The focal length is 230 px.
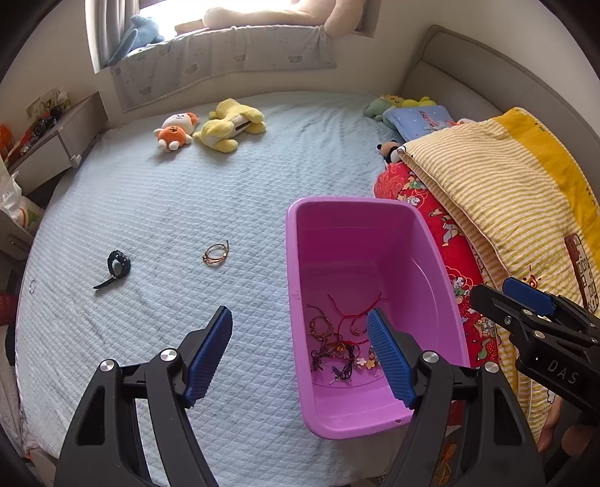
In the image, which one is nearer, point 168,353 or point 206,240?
point 168,353

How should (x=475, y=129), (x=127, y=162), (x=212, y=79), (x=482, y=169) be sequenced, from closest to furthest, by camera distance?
(x=482, y=169), (x=475, y=129), (x=127, y=162), (x=212, y=79)

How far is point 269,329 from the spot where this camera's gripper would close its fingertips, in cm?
33.4

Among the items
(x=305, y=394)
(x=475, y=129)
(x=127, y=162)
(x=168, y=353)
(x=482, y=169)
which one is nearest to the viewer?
(x=168, y=353)

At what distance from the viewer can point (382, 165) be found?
0.74 metres

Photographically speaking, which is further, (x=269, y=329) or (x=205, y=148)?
(x=205, y=148)

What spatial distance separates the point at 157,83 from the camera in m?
0.74

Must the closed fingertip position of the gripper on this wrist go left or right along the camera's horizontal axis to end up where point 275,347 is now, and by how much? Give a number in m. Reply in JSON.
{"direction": "left", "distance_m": 0.048}

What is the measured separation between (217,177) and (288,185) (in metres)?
0.22

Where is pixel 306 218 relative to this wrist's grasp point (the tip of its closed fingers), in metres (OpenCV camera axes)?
(0.011, -0.090, 0.262)

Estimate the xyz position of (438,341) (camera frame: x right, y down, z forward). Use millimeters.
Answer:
(233, 154, 317)

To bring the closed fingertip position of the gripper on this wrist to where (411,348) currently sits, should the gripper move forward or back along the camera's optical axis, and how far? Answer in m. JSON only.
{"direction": "back", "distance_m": 0.043}

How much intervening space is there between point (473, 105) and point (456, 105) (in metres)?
0.09

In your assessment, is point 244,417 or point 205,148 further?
point 205,148

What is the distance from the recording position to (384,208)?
40.0cm

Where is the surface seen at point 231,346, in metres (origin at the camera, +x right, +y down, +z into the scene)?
(-0.134, 0.188, 0.410)

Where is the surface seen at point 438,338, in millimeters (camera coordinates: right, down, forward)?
(233, 148, 317)

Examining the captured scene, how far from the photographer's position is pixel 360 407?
35.6 cm

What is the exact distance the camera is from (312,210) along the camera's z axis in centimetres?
38.4

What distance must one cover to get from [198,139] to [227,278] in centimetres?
59.2

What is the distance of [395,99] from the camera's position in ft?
3.00

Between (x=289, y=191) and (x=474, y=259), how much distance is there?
493mm

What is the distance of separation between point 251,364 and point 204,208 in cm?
41.2

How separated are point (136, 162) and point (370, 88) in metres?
1.28

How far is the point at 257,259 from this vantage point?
0.51 meters

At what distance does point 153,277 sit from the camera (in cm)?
46.3

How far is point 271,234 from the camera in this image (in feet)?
1.82
